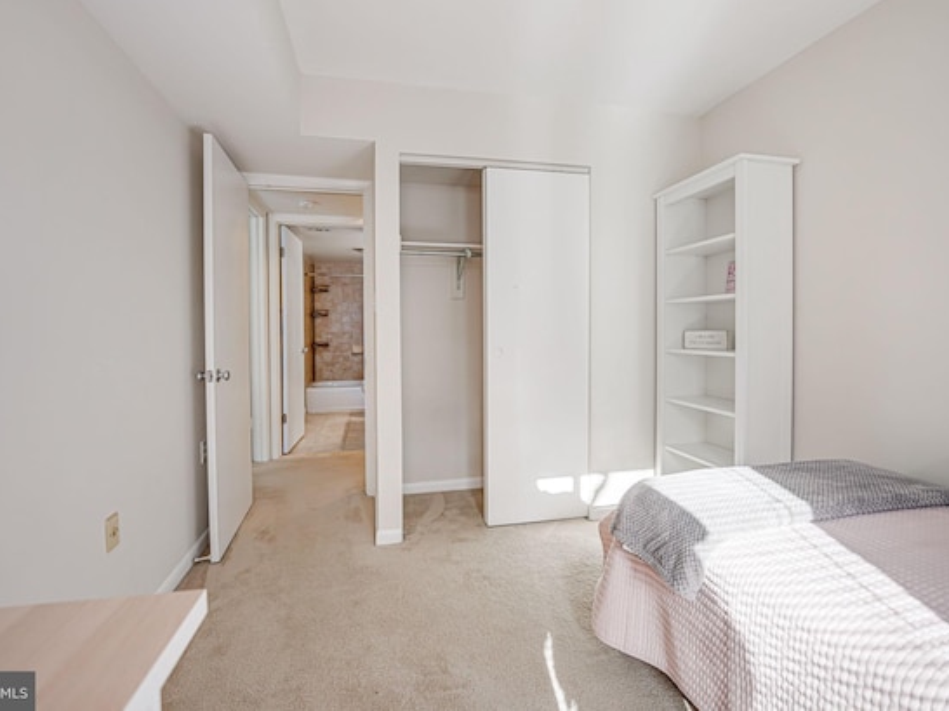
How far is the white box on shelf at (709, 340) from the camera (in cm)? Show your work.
Opposite edges: (682, 339), (729, 340)
True size ≈ 26.0 cm
Size in pixels = √((729 - 682)² + (340 - 339)²) = 47 px
Focal length ≈ 450 px
Depth = focal length × true size / size in pixels = 450 × 26.0 / 47 = 248.9 cm
